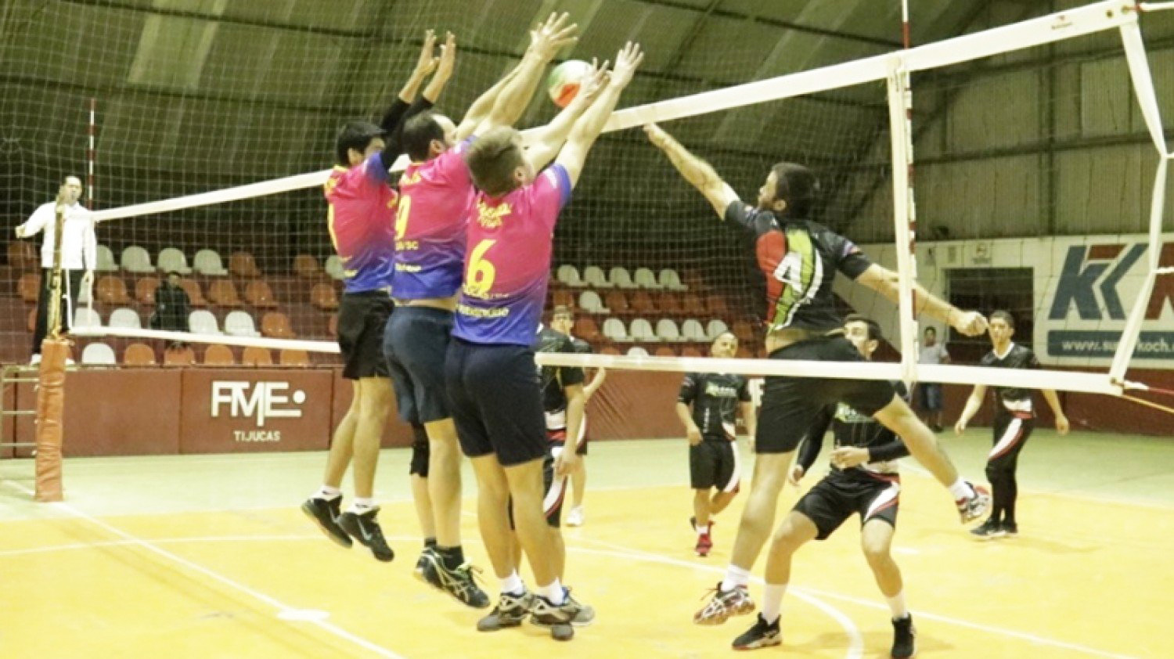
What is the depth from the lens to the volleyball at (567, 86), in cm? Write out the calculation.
Opposite edges: (585, 60), (557, 107)
Real size across the line of sight ≈ 24.8 cm
Size in the image = √((585 - 557)² + (107 - 60)²) = 55 px
Focal length ≈ 1270 px
Distance = focal length · real size / size in the image = 1270 · 24.8 / 55 = 572.7 cm
